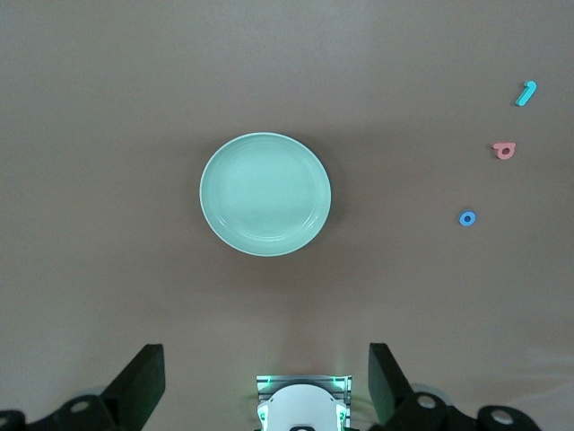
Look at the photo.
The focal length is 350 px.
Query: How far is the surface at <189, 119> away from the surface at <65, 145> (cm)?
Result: 19.7cm
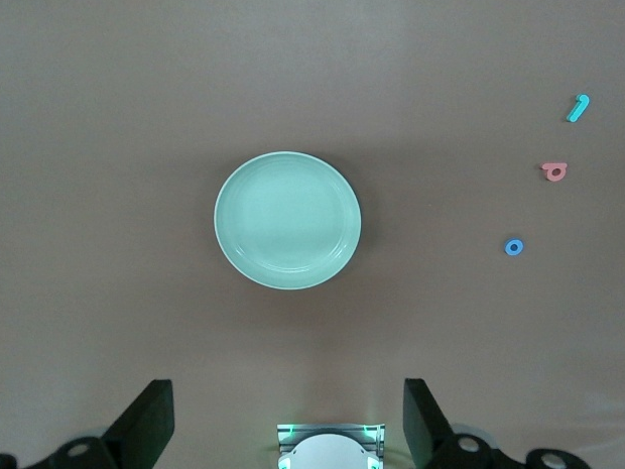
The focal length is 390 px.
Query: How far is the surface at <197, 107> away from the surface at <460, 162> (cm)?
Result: 35.1cm
